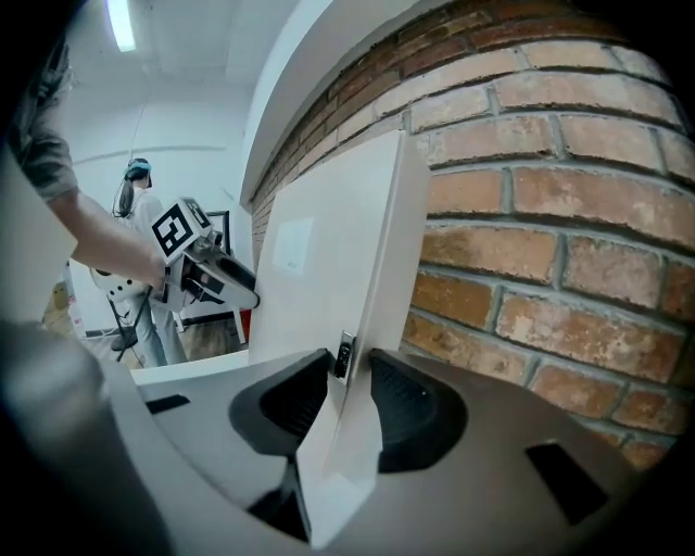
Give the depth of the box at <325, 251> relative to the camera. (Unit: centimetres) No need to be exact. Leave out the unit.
13
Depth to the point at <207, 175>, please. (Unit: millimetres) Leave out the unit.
1471
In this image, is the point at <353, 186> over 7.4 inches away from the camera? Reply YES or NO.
NO
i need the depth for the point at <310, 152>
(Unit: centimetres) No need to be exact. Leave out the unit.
43
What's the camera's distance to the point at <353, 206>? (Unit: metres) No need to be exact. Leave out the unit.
0.12
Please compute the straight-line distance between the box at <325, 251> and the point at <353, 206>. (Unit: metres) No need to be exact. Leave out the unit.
0.04
